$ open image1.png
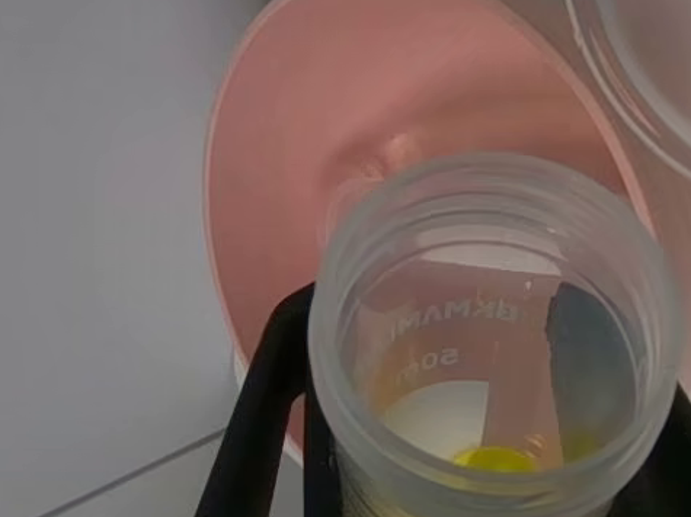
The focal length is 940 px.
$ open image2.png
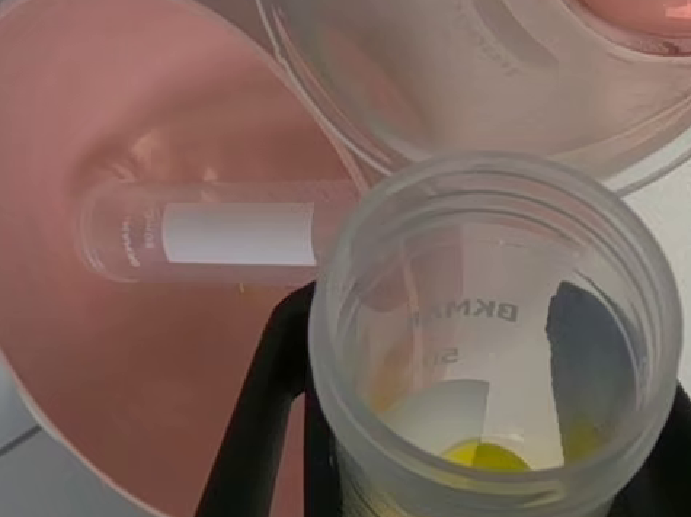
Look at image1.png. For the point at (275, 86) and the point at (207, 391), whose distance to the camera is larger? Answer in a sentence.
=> I'd go with the point at (207, 391).
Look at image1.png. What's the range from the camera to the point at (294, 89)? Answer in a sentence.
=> That's 26.7 cm.
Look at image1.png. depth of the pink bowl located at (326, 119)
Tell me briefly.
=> Around 28.0 cm.
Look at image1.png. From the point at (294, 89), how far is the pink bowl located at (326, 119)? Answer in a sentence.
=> My estimate is 1.7 cm.
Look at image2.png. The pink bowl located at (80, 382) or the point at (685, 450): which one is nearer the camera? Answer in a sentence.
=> The point at (685, 450) is nearer.
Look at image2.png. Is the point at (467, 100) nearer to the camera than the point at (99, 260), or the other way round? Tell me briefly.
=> Closer: the point at (467, 100)
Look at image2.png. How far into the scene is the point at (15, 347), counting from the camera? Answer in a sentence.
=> I'd estimate 28.1 cm.
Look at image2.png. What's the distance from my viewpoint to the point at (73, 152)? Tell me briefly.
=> Around 28.3 cm.
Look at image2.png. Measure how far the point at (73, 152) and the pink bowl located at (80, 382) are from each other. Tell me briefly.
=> Close to 7.0 cm.
